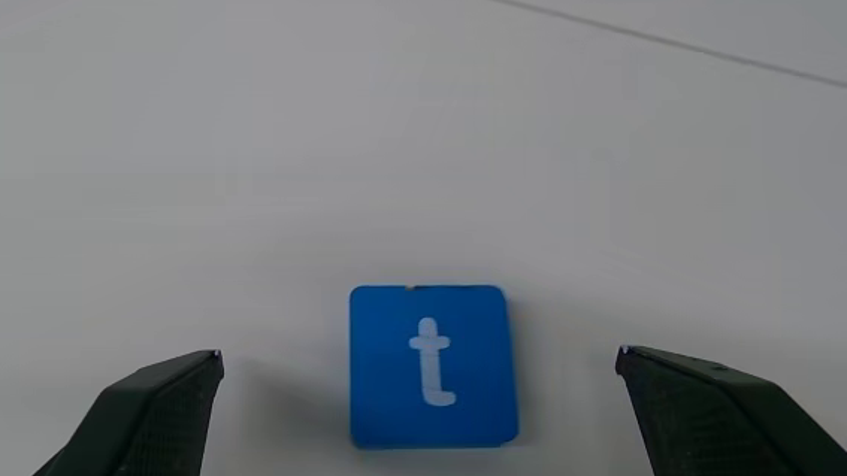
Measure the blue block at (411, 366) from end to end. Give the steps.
Real span ≈ 3.2 cm
Edge pixels: (350, 368), (513, 365)
Span in pixels = √((513 - 350)² + (368 - 365)²) = 163 px
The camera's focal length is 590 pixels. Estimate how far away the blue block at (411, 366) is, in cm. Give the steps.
Distance = focal length × real span / span in pixels = 590 × 3.2 / 163 = 11.6 cm
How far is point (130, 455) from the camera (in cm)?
6.5
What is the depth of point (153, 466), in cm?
7.1
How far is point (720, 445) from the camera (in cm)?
7.3
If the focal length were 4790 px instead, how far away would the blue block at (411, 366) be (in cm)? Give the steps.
Distance = focal length × real span / span in pixels = 4790 × 3.2 / 163 = 94.0 cm
